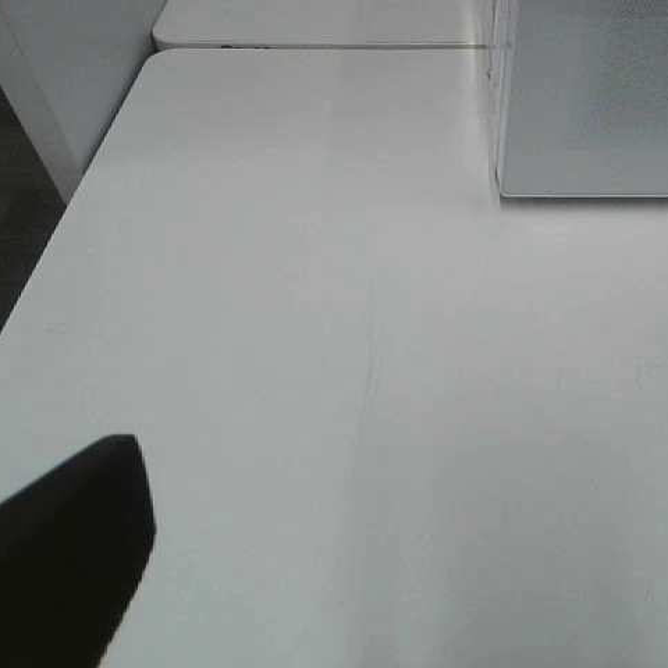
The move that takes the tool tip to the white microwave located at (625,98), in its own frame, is 13.6cm to the right, 3.7cm up and 37.6cm forward.
